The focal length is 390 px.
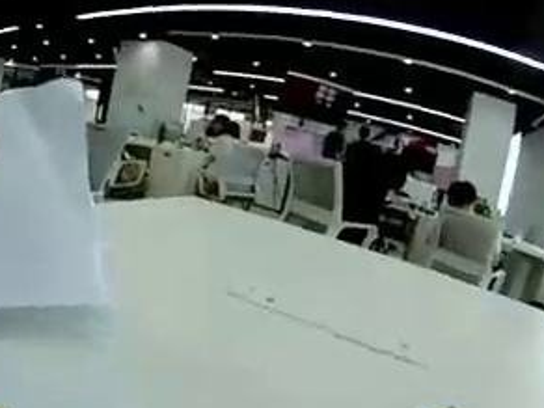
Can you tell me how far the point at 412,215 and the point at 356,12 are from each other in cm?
234.3

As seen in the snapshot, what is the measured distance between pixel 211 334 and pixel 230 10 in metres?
4.756

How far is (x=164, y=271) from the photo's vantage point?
0.559 meters

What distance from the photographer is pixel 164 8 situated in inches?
180.25

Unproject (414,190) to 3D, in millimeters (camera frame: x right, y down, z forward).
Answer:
(1311, -139, 3437)

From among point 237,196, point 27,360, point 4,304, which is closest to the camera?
point 27,360

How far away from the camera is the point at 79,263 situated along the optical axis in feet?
1.172

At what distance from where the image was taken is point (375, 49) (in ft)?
16.786

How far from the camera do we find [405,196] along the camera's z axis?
328.1cm

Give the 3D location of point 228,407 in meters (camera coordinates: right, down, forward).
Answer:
(-0.032, 0.165, 0.288)

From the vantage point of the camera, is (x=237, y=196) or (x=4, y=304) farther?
(x=237, y=196)

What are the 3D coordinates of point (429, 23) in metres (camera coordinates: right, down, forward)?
(1.812, -2.033, 3.822)

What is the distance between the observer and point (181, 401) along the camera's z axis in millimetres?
280

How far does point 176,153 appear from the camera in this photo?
3.719 m

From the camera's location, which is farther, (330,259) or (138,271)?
(330,259)

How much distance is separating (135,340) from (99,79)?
19.538 feet

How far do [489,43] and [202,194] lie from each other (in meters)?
3.506

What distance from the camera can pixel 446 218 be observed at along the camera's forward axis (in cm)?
245.8

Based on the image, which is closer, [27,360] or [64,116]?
[27,360]

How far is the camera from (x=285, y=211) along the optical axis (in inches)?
104.44

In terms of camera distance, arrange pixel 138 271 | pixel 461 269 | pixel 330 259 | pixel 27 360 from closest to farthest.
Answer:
pixel 27 360, pixel 138 271, pixel 330 259, pixel 461 269

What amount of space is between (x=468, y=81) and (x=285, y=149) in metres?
3.938

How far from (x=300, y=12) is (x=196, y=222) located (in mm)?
3848
